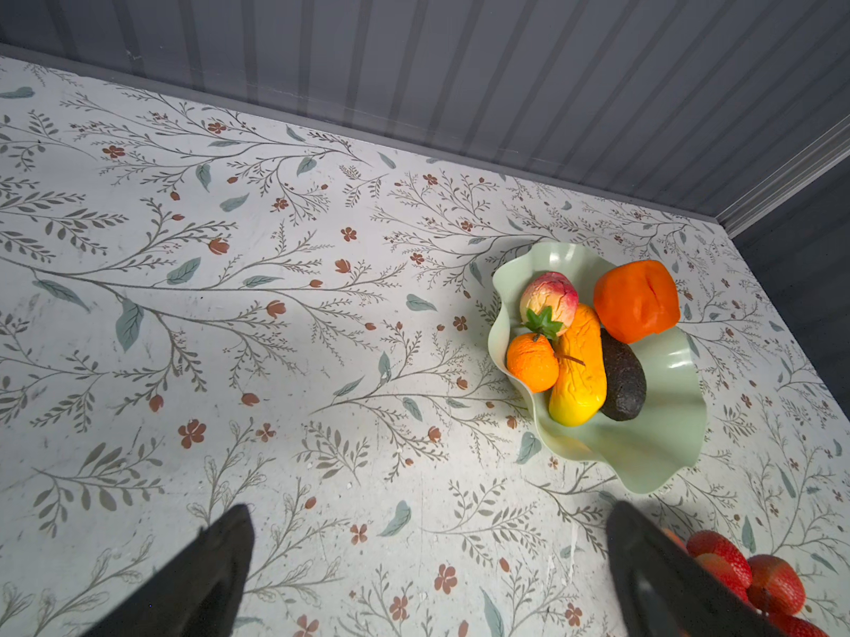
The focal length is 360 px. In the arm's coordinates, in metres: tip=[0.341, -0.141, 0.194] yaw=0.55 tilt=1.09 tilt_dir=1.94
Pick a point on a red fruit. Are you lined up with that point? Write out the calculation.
Red fruit: at (774, 591)
Spot straight below the gripper: (338, 556)
Error right in the picture ≈ 0.309 m
Error up in the picture ≈ -0.024 m
Picture right, in the arm's axes = (cos(yaw), sin(yaw)) = (cos(0.55), sin(0.55)) = (0.853, 0.523)
Picture up, in the arm's axes = (-sin(yaw), cos(yaw)) = (-0.523, 0.853)
Move = error right × picture right + error up × picture up = 0.309 × (0.853, 0.523) + (-0.024) × (-0.523, 0.853) = (0.276, 0.141) m
New position = tip + move = (0.341, -0.141) + (0.276, 0.141) = (0.617, 0.000) m
Distance to move = √(0.276² + 0.141²) = 0.310 m
Lined up (within 0.02 m)? 0.310 ≥ 0.02, so no
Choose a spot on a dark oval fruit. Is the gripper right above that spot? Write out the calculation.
Dark oval fruit: at (625, 375)
Spot straight below the gripper: (338, 556)
Error right in the picture ≈ 0.244 m
Error up in the picture ≈ 0.133 m
Picture right, in the arm's axes = (cos(yaw), sin(yaw)) = (cos(0.55), sin(0.55)) = (0.853, 0.523)
Picture up, in the arm's axes = (-sin(yaw), cos(yaw)) = (-0.523, 0.853)
Move = error right × picture right + error up × picture up = 0.244 × (0.853, 0.523) + 0.133 × (-0.523, 0.853) = (0.139, 0.241) m
New position = tip + move = (0.341, -0.141) + (0.139, 0.241) = (0.480, 0.100) m
Distance to move = √(0.139² + 0.241²) = 0.278 m
Lined up (within 0.02 m)? 0.278 ≥ 0.02, so no
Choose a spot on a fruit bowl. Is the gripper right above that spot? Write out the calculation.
Fruit bowl: at (649, 445)
Spot straight below the gripper: (338, 556)
Error right in the picture ≈ 0.262 m
Error up in the picture ≈ 0.077 m
Picture right, in the arm's axes = (cos(yaw), sin(yaw)) = (cos(0.55), sin(0.55)) = (0.853, 0.523)
Picture up, in the arm's axes = (-sin(yaw), cos(yaw)) = (-0.523, 0.853)
Move = error right × picture right + error up × picture up = 0.262 × (0.853, 0.523) + 0.077 × (-0.523, 0.853) = (0.183, 0.203) m
New position = tip + move = (0.341, -0.141) + (0.183, 0.203) = (0.524, 0.062) m
Distance to move = √(0.183² + 0.203²) = 0.273 m
Lined up (within 0.02 m)? 0.273 ≥ 0.02, so no
